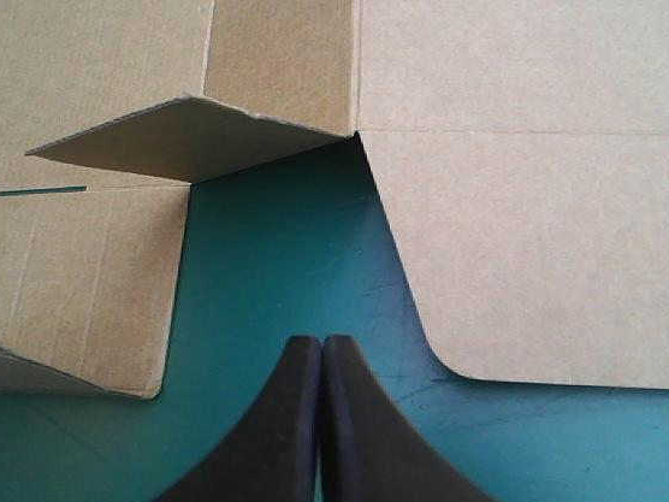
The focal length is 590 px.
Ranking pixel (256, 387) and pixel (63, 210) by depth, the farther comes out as pixel (63, 210).
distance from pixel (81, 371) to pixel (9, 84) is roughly 0.187 m
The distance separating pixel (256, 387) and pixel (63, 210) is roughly 0.146 m.
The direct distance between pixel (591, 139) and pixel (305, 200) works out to 0.127 m.
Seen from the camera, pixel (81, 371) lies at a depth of 0.281 m.
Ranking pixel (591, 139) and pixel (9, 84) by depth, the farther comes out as pixel (9, 84).
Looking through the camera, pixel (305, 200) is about 0.283 m away.
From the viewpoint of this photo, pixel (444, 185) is 0.252 m away.
